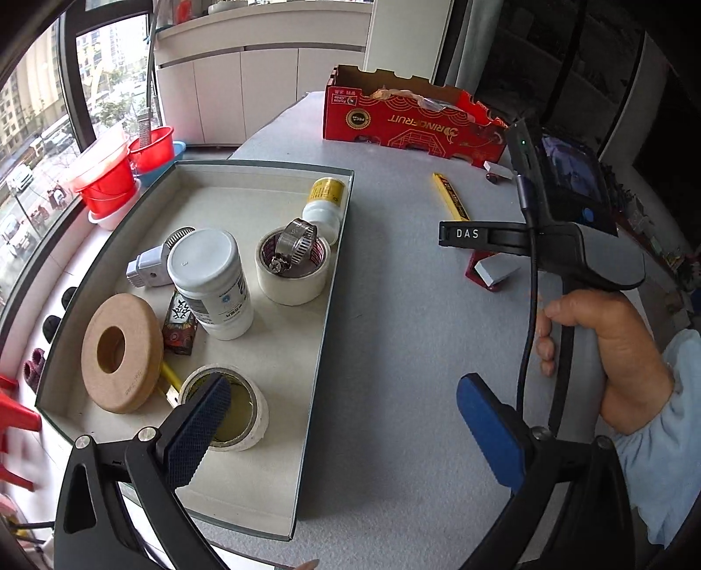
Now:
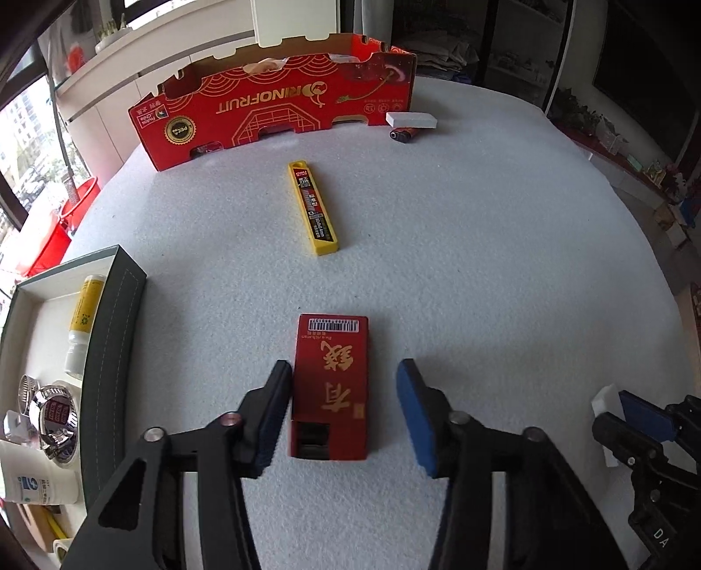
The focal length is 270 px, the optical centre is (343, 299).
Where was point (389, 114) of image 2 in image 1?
[486, 162]
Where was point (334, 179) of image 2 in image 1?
[459, 191]
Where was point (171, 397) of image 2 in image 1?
[381, 265]
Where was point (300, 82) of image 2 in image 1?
[445, 124]
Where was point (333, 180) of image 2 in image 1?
[459, 191]
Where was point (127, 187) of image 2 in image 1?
[292, 138]
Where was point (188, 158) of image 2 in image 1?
[352, 139]
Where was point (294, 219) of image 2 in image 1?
[443, 204]
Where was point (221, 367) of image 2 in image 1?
[416, 258]
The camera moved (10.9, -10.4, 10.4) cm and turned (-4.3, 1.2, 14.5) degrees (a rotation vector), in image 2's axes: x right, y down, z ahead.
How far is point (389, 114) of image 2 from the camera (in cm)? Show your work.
Same point in image 1: (486, 162)
Lens distortion: too large to triangulate
Estimated depth: about 22.3 cm
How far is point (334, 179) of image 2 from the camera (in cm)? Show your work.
Same point in image 1: (459, 191)
Lens distortion: too large to triangulate
Estimated depth: about 19.5 cm
